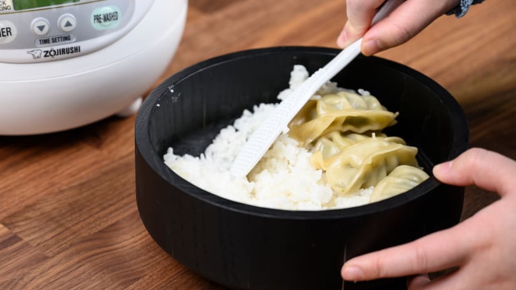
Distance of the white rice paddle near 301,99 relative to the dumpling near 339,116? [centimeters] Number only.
2.5
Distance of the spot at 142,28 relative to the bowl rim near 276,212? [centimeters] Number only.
18.8
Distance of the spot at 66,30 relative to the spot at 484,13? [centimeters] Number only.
36.2
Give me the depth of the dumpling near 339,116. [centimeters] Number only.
61.8
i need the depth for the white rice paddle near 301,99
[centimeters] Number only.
62.3
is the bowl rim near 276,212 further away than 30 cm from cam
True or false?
True.
